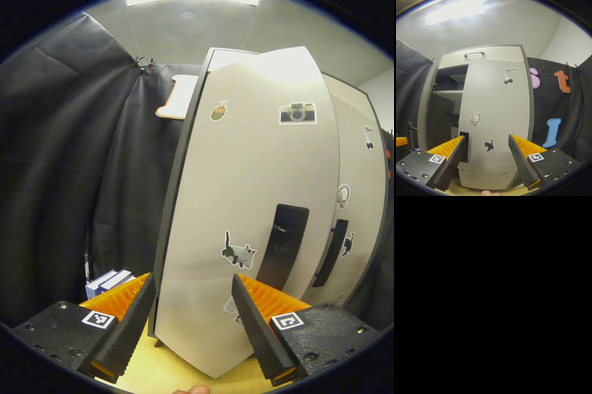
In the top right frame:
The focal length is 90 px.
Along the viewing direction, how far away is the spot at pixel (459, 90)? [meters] 0.420
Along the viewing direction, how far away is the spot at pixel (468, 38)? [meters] 1.416
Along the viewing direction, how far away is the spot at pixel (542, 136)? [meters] 0.578
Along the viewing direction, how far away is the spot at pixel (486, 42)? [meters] 1.561
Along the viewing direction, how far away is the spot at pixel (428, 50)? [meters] 1.509
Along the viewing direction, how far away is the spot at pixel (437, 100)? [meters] 0.451
